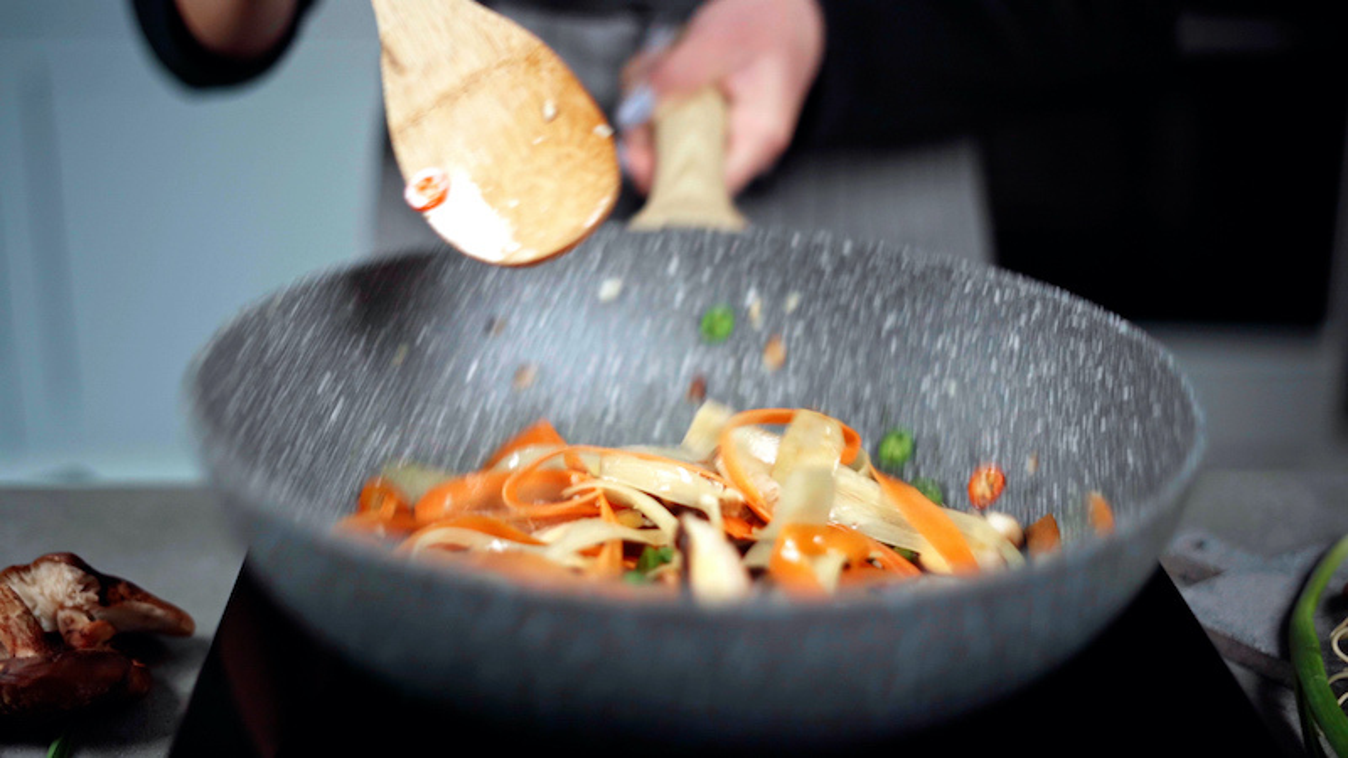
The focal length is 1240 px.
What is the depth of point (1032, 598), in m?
0.272
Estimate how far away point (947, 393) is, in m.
0.449
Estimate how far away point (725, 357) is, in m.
0.489
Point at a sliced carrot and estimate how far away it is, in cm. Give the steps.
Location: (769, 421)
Endpoints: (722, 462), (855, 430)
Apparent span = sqrt((855 - 722)**2 + (462 - 430)**2) = 137 px
Real span ~ 4.8 cm
Depth = focal length * real span / apparent span = 1240 * 4.8 / 137 = 43.4 cm
